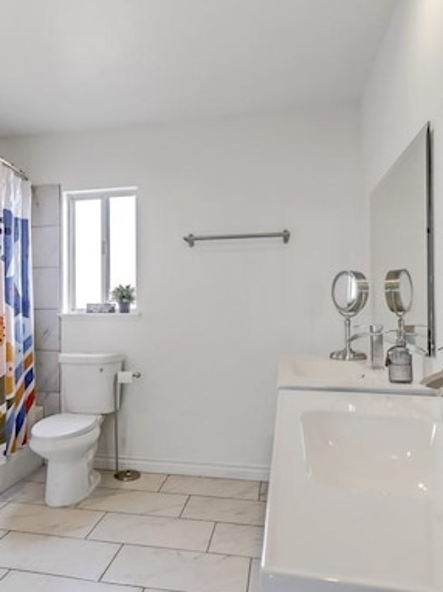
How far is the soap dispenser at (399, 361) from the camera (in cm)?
149.9
